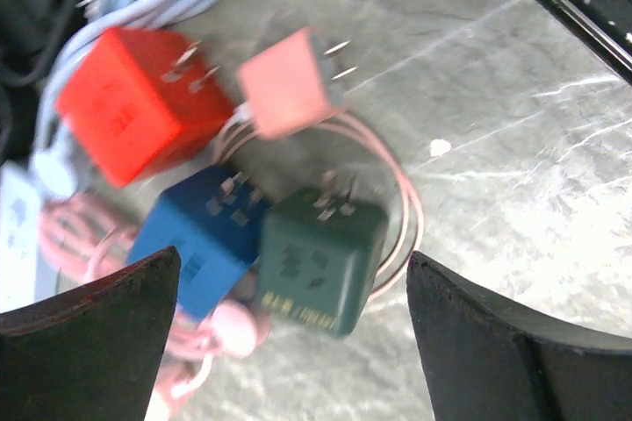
What is the position of the blue cube plug relative to the gripper's fingertip point, as x, y, z in inches with camera axes x forward, y left, z up?
(1.9, 1.9, 0.6)
Locate the dark green cube socket relative to the gripper fingertips. Express the answer as x, y, z in inches on the camera axes x forward, y left, z up.
(1.0, -0.5, 0.3)
